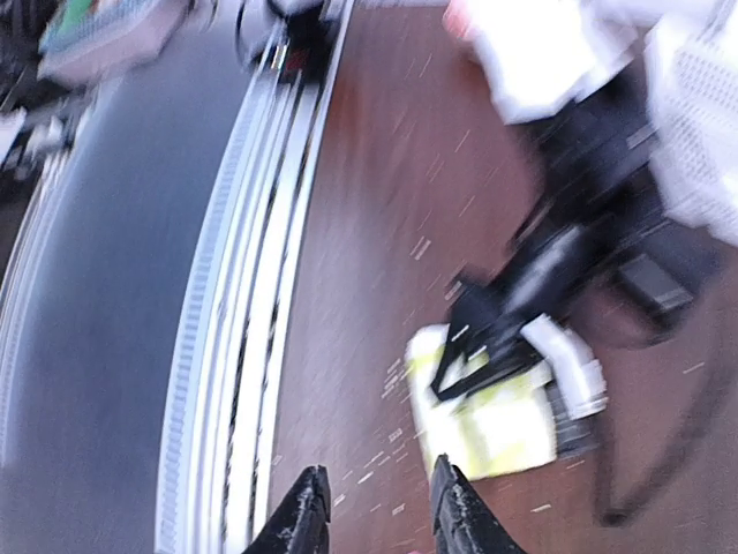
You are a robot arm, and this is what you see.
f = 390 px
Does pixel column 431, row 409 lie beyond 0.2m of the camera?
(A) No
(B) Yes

B

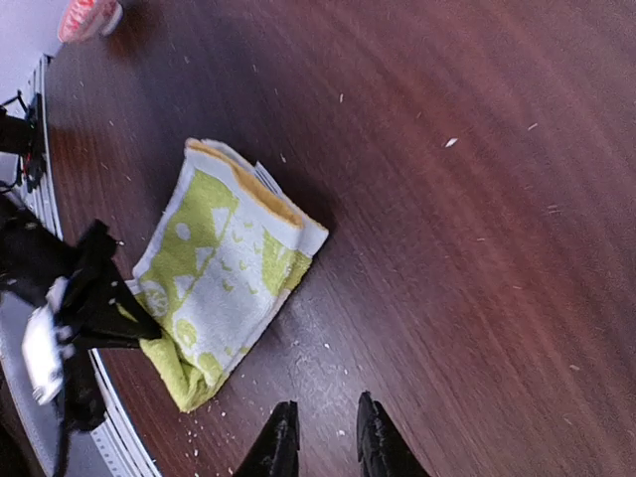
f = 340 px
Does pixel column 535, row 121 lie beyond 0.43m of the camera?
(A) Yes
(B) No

B

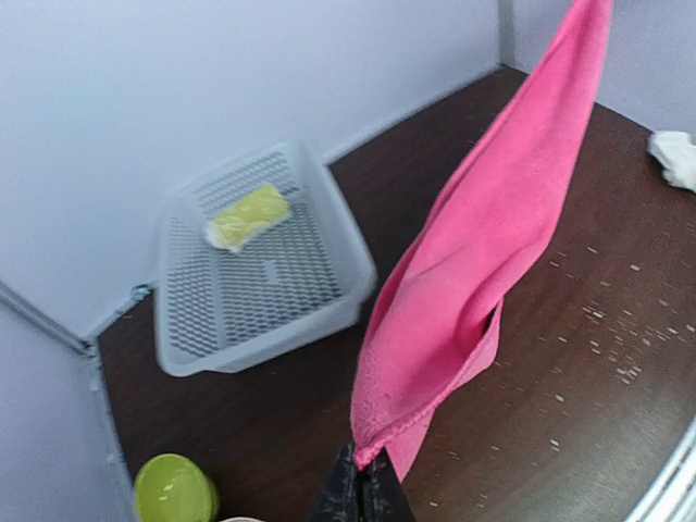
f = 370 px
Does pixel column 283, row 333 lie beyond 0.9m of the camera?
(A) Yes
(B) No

B

